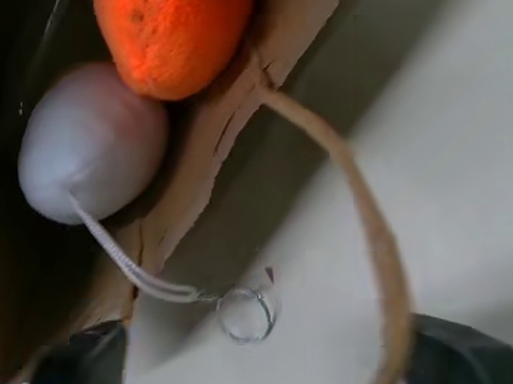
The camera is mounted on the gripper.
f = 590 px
<question>How wide does the hand have to open to take the white egg seen at (95, 135)?</question>
<answer>4.3 cm.</answer>
<question>Could you estimate how far the white egg seen at (95, 135) is from the camera?</question>
<answer>17.1 cm.</answer>
